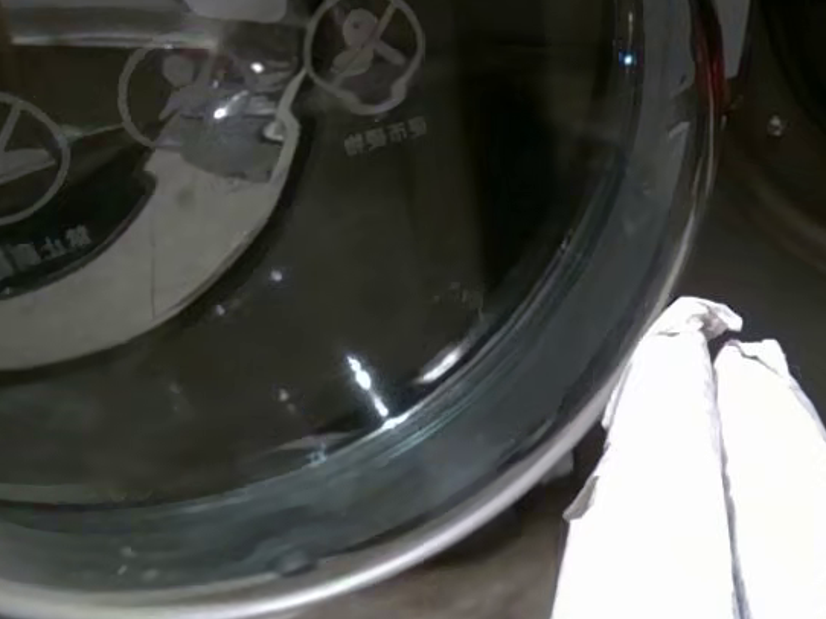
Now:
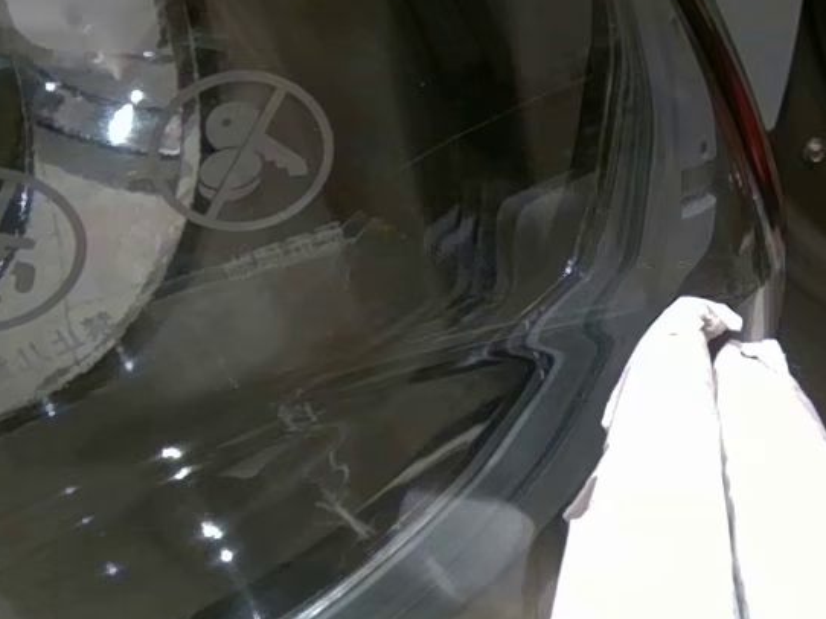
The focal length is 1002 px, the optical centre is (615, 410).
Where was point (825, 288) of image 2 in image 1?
[793, 246]
